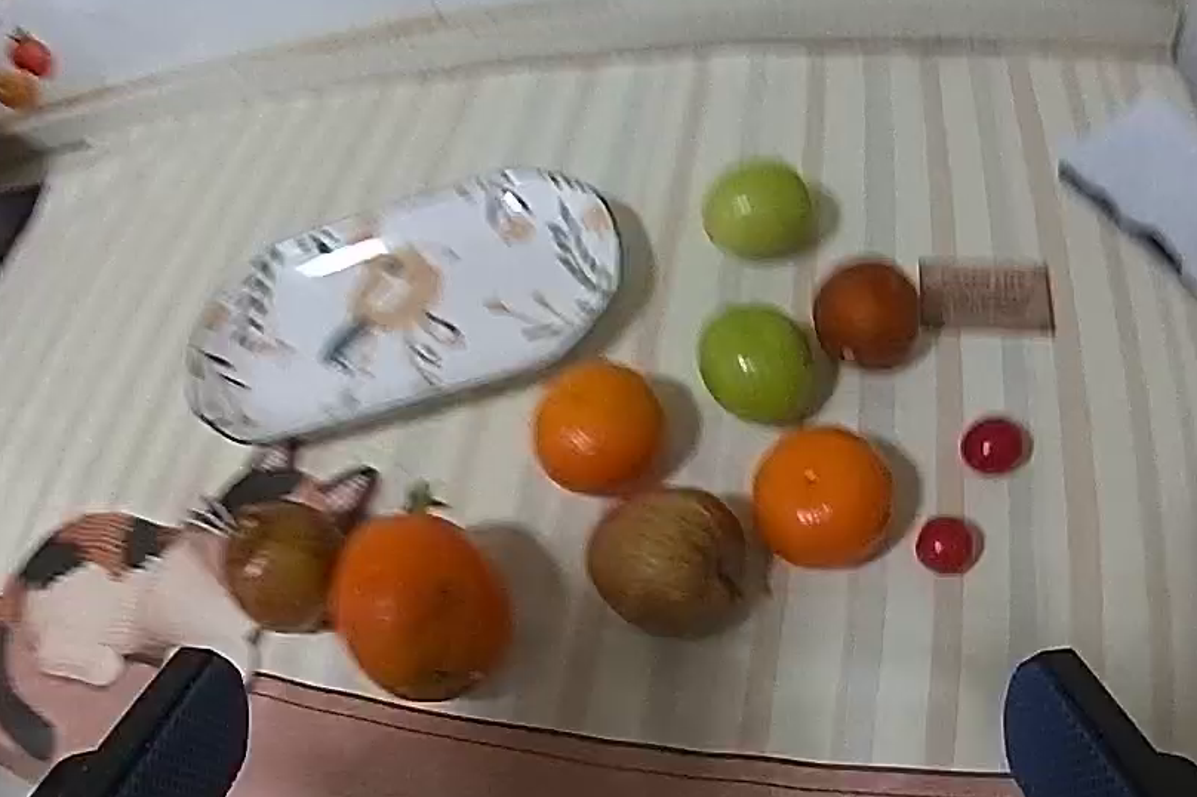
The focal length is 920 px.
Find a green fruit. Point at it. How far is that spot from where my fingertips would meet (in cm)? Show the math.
Where the fingertips would meet: at (631, 647), depth ≈ 12.9 cm
Green fruit: at (759, 206), depth ≈ 47.8 cm
Forward = object depth − fingertip depth = 47.8 − 12.9 = 34.9 cm
Right of the fingertips ≈ 7.1 cm
Down from the fingertips ≈ -13.6 cm
Total distance = √(forward² + right² + down²) = √(34.9² + 7.1² + (-13.6)²) = 38.1 cm
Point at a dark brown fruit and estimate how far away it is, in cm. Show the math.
Pixel: (668, 554)
Edges: (585, 562), (745, 562)
Span in pixels = 745 − 585 = 160 px
Physical span ≈ 6.8 cm
Distance from the camera = focal length × physical span / span in pixels = 920 × 6.8 / 160 = 39.1 cm
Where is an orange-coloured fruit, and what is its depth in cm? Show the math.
Pixel: (602, 421)
Edges: (599, 360), (599, 492)
Span in pixels = 492 − 360 = 132 px
Physical span ≈ 6.2 cm
Distance from the camera = focal length × physical span / span in pixels = 920 × 6.2 / 132 = 43.2 cm
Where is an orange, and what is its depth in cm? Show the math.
Pixel: (824, 488)
Edges: (822, 427), (822, 568)
Span in pixels = 568 − 427 = 141 px
Physical span ≈ 6.1 cm
Distance from the camera = focal length × physical span / span in pixels = 920 × 6.1 / 141 = 39.8 cm
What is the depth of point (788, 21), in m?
0.60
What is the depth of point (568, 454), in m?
0.43
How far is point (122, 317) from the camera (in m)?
0.62
